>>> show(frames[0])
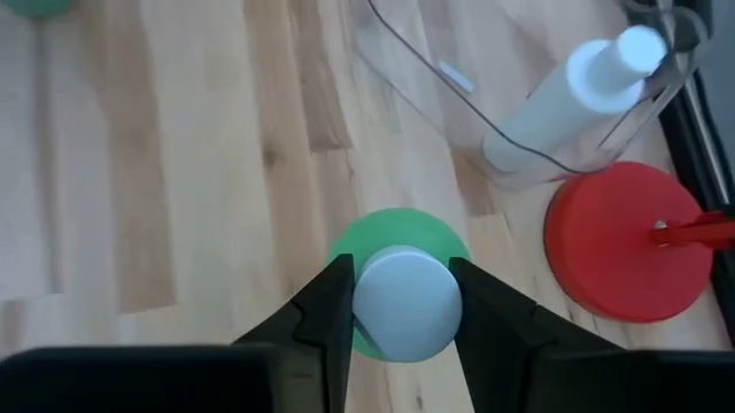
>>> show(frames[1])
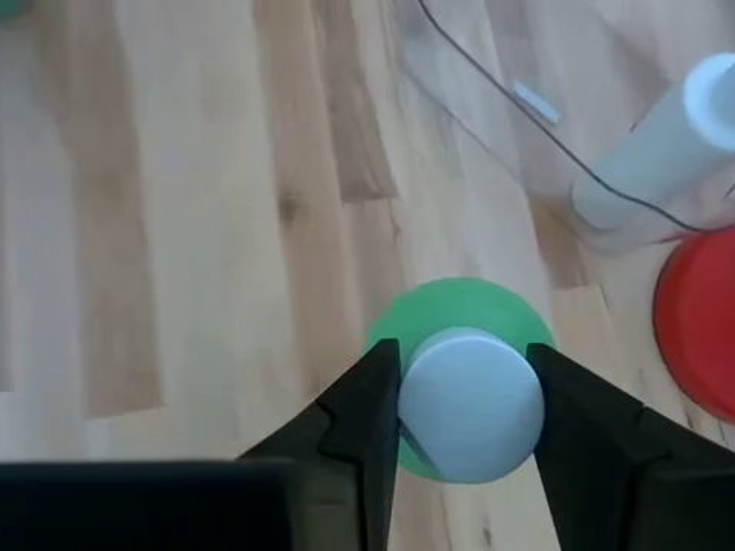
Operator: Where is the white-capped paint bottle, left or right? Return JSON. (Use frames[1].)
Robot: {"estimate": "right"}
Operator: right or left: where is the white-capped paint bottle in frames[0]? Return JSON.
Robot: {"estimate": "right"}
